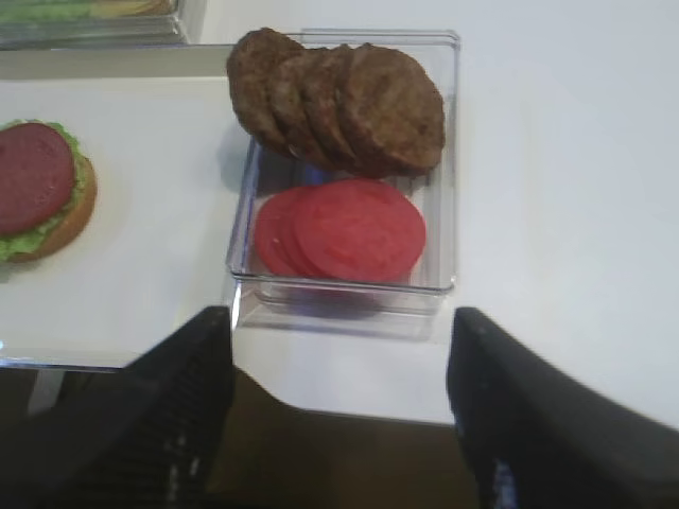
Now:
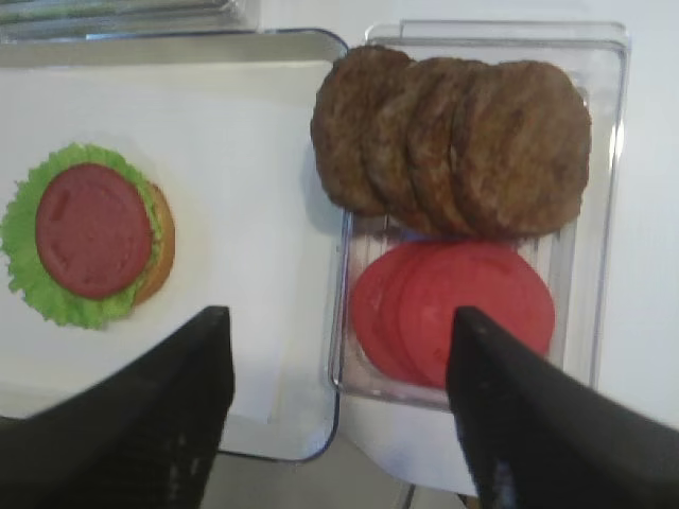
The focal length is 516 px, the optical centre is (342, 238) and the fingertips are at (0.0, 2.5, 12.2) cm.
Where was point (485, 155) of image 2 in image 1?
[361, 92]
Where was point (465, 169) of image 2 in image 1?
[346, 99]
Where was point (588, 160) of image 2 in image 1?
[443, 127]
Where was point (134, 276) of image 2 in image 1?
[48, 213]
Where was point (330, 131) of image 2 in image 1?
[241, 68]
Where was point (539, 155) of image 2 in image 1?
[404, 112]
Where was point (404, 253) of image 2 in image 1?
[301, 190]
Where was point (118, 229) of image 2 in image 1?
[43, 175]
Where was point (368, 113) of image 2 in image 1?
[273, 65]
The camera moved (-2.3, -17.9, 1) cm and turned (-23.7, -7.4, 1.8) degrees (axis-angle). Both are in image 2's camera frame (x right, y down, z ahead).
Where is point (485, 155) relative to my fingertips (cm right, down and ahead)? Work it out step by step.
In image 1: (361, 92)
Lens distortion: small
With the camera's turn undone = (361, 92) rotated by (23.7, 7.4, -1.8) degrees = (433, -194)
Shift in y = -194 - 155 = -349 px
Pixels from centre = -194 - 238 = -432 px
Depth = (focal length * move down - pixels from centre * move ahead) / shift = (516 * (-17.9) - (-432) * 1) / (-349) = (-9236.4 - (-432)) / (-349) = -8804.4 / (-349) = 25.2 cm
Right of the camera = (x - centre x) * depth / focal length = (485 - 342) * 25.2 / 516 = 7.0 cm
Down from the camera = (y - centre y) * depth / focal length = (155 - 238) * 25.2 / 516 = -4.1 cm
Offset = (right, down, depth) - fingertips = (7.0, -4.1, 25.2) - (0.0, 2.5, 12.2) = (7.0, -6.6, 13.0) cm
Would closing now pinch that exact spot? no
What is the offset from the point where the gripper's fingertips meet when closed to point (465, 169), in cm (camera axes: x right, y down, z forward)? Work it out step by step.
In image 1: (346, 99)
Lens distortion: small
With the camera's turn undone = (346, 99) rotated by (23.7, 7.4, -1.8) degrees = (414, -181)
Shift in y = -181 - 169 = -350 px
Pixels from centre = -181 - 238 = -419 px
Depth = (focal length * move down - pixels from centre * move ahead) / shift = (516 * (-17.9) - (-419) * 1) / (-350) = (-9236.4 - (-419)) / (-350) = -8817.4 / (-350) = 25.2 cm
Right of the camera = (x - centre x) * depth / focal length = (465 - 342) * 25.2 / 516 = 6.0 cm
Down from the camera = (y - centre y) * depth / focal length = (169 - 238) * 25.2 / 516 = -3.4 cm
Offset = (right, down, depth) - fingertips = (6.0, -3.4, 25.2) - (0.0, 2.5, 12.2) = (6.0, -5.9, 13.0) cm
Would closing now pinch that exact spot? no
